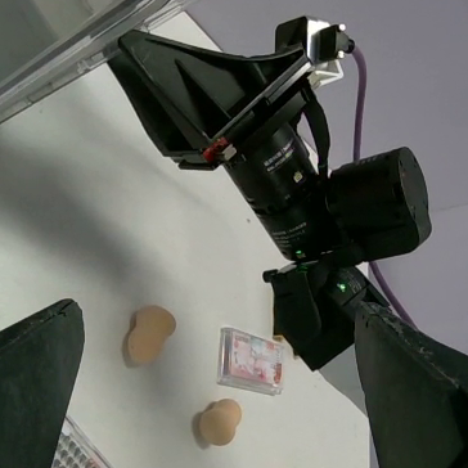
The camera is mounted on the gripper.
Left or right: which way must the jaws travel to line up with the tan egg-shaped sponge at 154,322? left
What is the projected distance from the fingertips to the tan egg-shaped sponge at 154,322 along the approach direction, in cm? 16.8 centimetres
